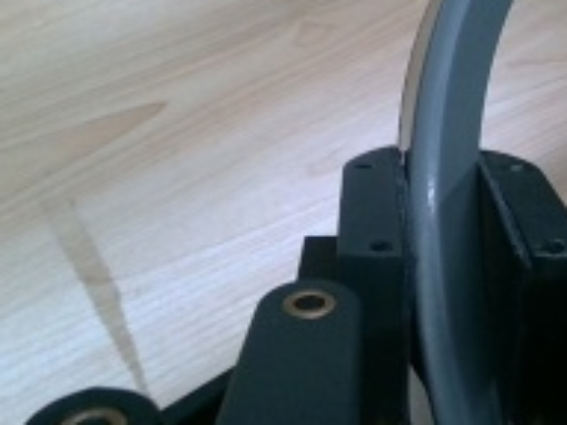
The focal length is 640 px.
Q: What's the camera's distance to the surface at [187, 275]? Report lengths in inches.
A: 9.4 inches, roughly.
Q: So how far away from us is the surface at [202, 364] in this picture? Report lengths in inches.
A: That's 9.0 inches.
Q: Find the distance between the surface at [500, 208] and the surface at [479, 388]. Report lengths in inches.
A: Around 0.9 inches, point to point.
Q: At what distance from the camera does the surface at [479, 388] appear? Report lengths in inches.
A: Estimated at 3.2 inches.
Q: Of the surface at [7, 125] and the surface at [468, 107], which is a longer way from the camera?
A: Farther: the surface at [7, 125]
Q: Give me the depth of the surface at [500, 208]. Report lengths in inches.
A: I'd say 3.2 inches.
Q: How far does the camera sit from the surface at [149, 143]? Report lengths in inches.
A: The surface at [149, 143] sits about 10.1 inches away.
